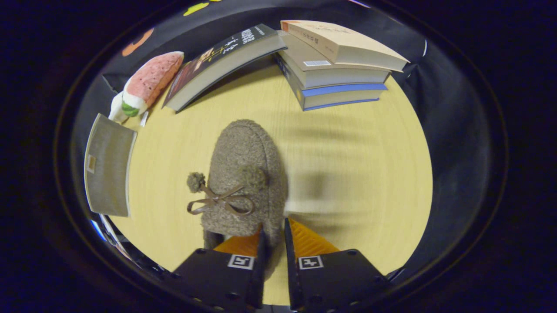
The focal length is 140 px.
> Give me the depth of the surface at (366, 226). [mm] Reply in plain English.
Its depth is about 145 mm.
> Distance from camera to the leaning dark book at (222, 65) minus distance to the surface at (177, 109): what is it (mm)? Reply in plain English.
About -60 mm.
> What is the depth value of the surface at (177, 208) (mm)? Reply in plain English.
The camera is 163 mm from the surface at (177, 208).
